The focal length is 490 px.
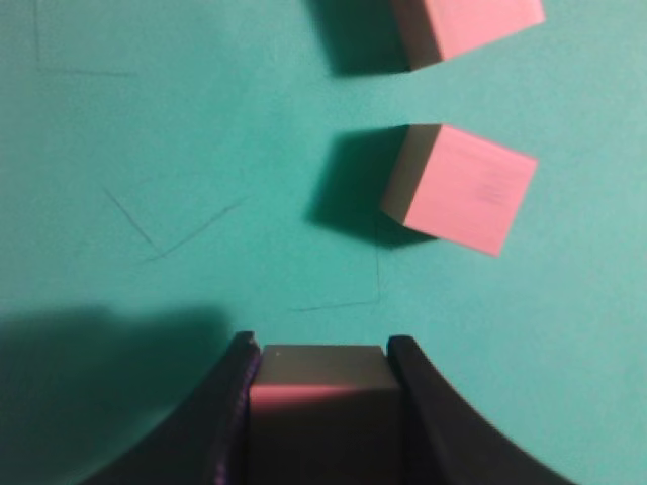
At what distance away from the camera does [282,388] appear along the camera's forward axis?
3.87 inches

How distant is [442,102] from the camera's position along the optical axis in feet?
0.537

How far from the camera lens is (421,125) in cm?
15.3

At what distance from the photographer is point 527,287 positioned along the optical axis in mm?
181

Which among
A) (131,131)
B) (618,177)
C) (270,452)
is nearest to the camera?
(270,452)

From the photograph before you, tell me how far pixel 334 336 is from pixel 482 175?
7.6 centimetres

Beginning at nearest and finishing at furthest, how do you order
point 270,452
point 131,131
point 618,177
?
point 270,452 < point 131,131 < point 618,177

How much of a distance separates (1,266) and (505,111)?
17.1cm

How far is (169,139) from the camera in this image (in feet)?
0.513

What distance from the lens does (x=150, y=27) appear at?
14.9 centimetres

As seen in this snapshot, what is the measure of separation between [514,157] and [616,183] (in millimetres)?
62

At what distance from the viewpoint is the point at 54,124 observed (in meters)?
0.152

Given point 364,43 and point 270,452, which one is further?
point 364,43

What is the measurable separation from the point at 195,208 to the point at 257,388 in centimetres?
7.9

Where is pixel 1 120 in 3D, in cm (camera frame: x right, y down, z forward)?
(-9.7, -3.1, 15.0)

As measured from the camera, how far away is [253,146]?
0.159 meters

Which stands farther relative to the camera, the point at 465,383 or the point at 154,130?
the point at 465,383

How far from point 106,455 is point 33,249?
3.00 inches

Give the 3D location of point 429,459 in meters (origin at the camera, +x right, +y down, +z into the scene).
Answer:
(0.017, 0.039, 0.082)

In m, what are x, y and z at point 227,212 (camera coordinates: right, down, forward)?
(-0.032, -0.004, 0.163)

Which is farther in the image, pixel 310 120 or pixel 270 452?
pixel 310 120

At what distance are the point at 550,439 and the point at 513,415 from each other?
19 millimetres

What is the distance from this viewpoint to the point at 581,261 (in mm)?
181
